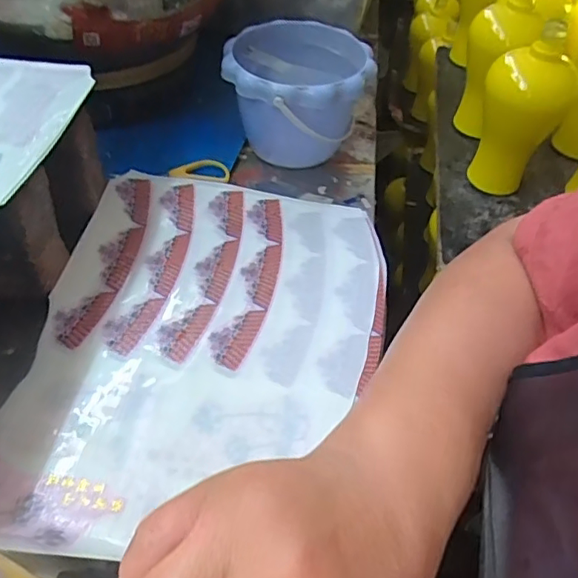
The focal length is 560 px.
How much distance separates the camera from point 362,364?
45.7cm

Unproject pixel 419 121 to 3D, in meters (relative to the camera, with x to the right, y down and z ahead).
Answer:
(0.322, -0.411, 1.355)

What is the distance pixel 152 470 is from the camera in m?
0.386

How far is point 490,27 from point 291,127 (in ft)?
1.242

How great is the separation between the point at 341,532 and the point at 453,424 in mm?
84

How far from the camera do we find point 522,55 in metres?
0.627

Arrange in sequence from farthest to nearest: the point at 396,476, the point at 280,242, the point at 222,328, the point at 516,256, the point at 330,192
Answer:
the point at 330,192
the point at 280,242
the point at 222,328
the point at 516,256
the point at 396,476

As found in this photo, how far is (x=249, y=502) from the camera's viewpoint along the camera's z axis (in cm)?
18.9

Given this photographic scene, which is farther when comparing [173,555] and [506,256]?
[506,256]

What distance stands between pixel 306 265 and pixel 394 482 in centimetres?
32.1

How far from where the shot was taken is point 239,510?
0.185 meters

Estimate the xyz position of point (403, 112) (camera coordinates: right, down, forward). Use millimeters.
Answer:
(282, -436, 1357)

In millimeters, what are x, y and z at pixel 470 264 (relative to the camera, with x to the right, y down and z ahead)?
(112, -15, 344)

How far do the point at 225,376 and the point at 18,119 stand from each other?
0.837 ft

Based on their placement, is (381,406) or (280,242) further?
(280,242)

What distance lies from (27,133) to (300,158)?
0.937 feet

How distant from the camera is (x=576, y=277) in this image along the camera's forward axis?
292mm

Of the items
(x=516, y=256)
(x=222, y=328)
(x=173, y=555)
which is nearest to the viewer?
(x=173, y=555)

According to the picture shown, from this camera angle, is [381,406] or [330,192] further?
[330,192]

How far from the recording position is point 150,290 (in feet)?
1.619

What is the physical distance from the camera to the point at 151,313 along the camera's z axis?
0.475 m

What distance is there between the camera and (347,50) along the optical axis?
1.994 ft
